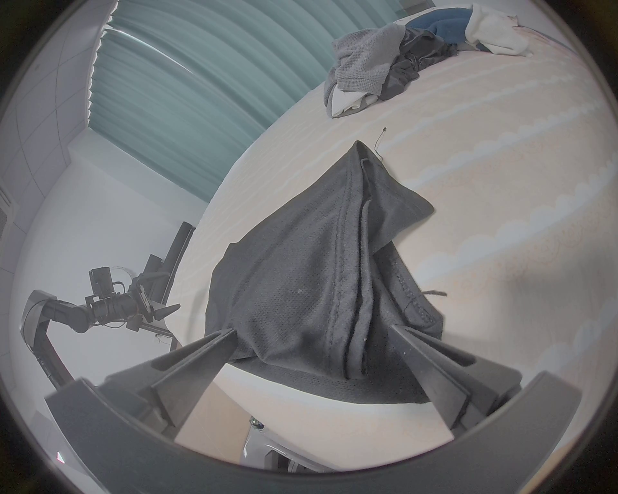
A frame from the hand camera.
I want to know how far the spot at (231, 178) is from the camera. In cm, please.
93.4 centimeters
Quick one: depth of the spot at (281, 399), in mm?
111 millimeters
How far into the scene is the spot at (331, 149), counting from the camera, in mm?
248 millimeters
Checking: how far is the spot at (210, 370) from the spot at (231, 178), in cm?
108.6 centimeters
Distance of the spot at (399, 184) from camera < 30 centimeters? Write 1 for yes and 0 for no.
1
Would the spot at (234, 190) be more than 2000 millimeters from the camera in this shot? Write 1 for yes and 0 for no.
0
